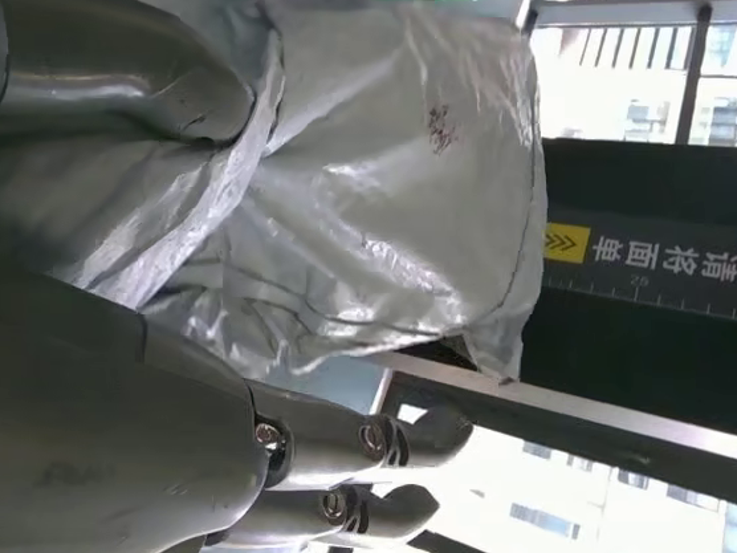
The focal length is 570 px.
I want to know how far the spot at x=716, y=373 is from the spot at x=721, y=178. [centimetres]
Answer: roughly 10.2 cm
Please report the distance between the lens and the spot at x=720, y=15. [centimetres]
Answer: roughly 308.1 cm
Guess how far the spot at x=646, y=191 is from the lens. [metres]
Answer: roughly 0.302 m
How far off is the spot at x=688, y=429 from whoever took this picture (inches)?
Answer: roughly 9.9 in
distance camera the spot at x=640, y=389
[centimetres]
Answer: roughly 25.9 cm
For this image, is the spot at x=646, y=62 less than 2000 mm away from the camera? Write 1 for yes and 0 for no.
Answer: 0
